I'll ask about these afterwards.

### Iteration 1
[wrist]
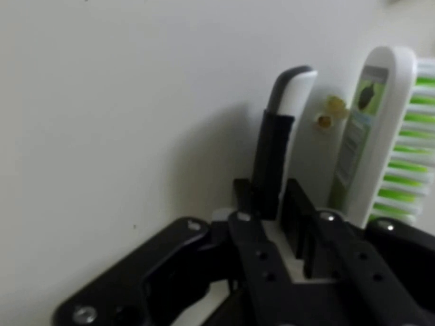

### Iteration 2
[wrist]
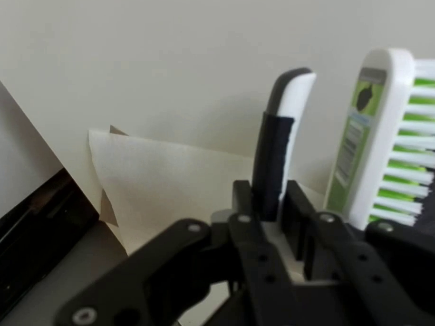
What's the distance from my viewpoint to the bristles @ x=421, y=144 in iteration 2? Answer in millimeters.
about 134 millimetres
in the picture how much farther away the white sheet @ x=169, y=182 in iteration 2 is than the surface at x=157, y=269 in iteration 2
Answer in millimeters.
about 216 millimetres
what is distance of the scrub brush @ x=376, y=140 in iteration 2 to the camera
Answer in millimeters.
about 135 millimetres
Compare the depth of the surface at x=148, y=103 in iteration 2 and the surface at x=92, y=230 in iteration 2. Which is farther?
the surface at x=92, y=230 in iteration 2
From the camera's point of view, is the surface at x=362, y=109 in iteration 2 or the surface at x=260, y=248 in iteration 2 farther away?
the surface at x=362, y=109 in iteration 2
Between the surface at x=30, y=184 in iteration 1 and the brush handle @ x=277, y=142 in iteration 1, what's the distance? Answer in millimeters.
about 122 millimetres
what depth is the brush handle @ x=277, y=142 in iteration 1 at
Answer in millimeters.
about 142 millimetres
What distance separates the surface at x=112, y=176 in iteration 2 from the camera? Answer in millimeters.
about 352 millimetres
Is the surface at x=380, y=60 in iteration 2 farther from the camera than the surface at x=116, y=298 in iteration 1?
yes
